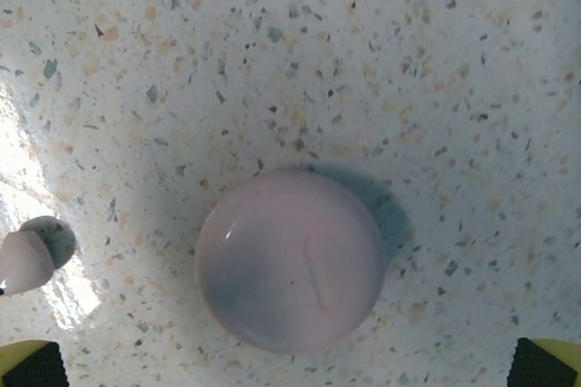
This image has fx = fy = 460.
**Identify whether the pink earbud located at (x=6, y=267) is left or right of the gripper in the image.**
left

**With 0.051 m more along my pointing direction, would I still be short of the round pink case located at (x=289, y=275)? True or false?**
false

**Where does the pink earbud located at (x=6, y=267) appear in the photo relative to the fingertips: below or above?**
above

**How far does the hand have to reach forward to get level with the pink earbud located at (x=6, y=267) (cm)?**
2.9

